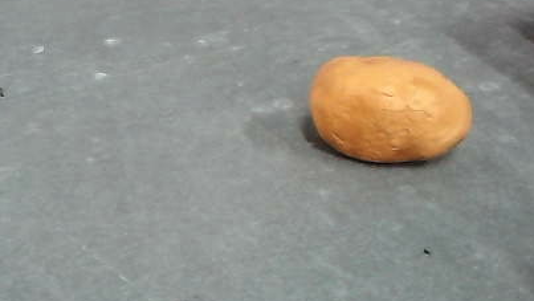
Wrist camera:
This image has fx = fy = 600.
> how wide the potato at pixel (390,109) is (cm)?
6.3
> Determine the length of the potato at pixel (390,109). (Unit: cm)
9.1
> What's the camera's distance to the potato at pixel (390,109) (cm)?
33.8
